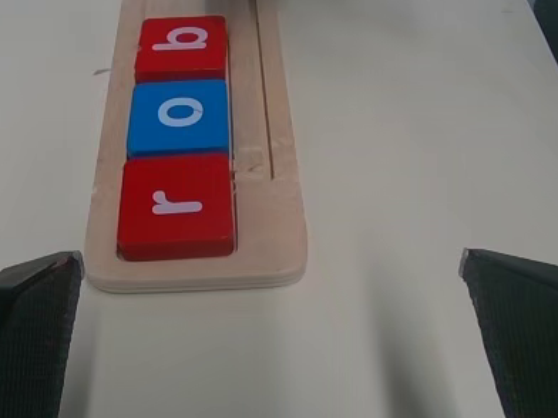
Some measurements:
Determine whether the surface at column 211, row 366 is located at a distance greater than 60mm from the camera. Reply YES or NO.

YES

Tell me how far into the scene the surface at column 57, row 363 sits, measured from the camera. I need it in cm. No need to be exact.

9cm

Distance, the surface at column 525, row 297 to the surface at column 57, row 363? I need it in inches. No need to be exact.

3in

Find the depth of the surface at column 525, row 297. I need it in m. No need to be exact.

0.09m

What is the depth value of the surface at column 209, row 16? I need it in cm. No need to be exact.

21cm

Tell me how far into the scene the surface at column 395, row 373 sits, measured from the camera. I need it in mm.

137mm

